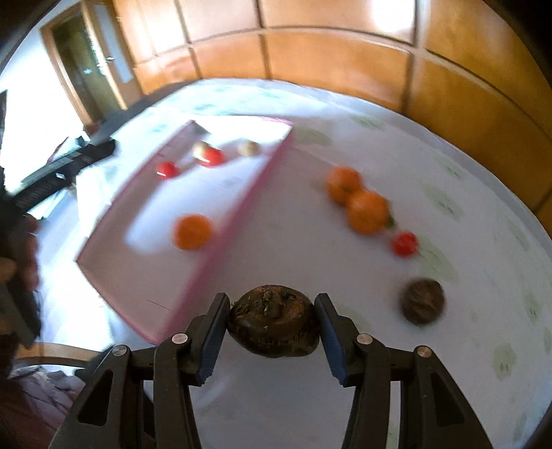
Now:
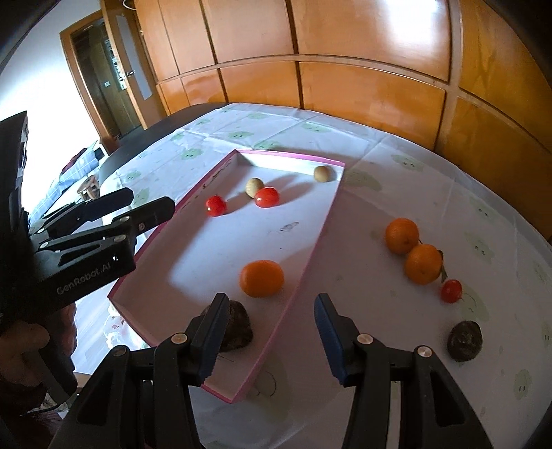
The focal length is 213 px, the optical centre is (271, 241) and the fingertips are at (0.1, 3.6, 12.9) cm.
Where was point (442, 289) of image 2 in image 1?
[392, 240]
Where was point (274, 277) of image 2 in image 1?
[201, 229]
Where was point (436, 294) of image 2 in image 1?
[385, 245]
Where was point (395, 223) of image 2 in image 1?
[336, 172]
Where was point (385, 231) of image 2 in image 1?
[328, 182]
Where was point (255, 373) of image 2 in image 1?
[173, 313]
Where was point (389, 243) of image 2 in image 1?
[331, 193]
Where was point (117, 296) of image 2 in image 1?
[83, 259]
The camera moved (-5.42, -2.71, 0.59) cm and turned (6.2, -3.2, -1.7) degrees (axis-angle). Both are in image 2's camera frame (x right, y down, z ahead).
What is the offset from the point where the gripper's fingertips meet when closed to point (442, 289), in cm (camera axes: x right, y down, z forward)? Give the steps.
In image 1: (392, 240)
Lens distortion: too large to triangulate
Depth by eye ≈ 16.7 cm
Right of the camera ≈ 18.2 cm
Down from the camera ≈ 5.1 cm
From the fingertips = (right, down, depth) − fingertips = (18.2, 5.1, 16.7) − (0.1, 3.6, 12.9) = (18.1, 1.5, 3.8) cm
Between the fingers? no
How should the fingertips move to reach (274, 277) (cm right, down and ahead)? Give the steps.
In image 1: (201, 229)
Lens distortion: small
Without the rotation = (201, 229) rotated by (-6.2, 3.2, 1.7) degrees = (214, 250)
Disparity in x = 214 − 274 = -60 px
Pixels from centre = 214 − 271 = -57 px
Depth = (focal length × move right − pixels from centre × move ahead) ÷ disparity = (213 × (-5.42) − (-57) × 0.59) ÷ (-60) = (-1154.46 − (-33.63)) ÷ (-60) = -1120.83 ÷ (-60) = 18.7 cm
Right of the camera = (x − centre x) × depth ÷ focal length = (274 − 271) × 18.7 ÷ 213 = 0.3 cm
Down from the camera = (y − centre y) × depth ÷ focal length = (277 − 241) × 18.7 ÷ 213 = 3.2 cm
From the fingertips = (right, down, depth) − fingertips = (0.3, 3.2, 18.7) − (0.1, 3.6, 12.9) = (0.2, -0.4, 5.8) cm
Between the fingers? no
